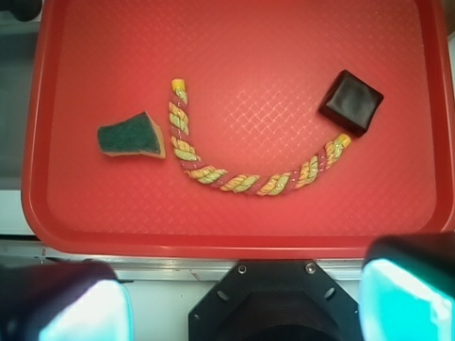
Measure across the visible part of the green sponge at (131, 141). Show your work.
True size ≈ 5.2 cm
Edge pixels: (102, 152), (160, 132)
Size in the image = √((160 - 102)² + (152 - 132)²) = 61 px
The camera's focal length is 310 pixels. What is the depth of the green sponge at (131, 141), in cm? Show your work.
Depth = focal length × true size / size in the image = 310 × 5.2 / 61 = 26.4 cm
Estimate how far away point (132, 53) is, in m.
0.30
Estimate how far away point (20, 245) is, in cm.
27.8
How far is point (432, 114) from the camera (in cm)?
30.2
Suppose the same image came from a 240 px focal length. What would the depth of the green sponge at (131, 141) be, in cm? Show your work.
Depth = focal length × true size / size in the image = 240 × 5.2 / 61 = 20.5 cm
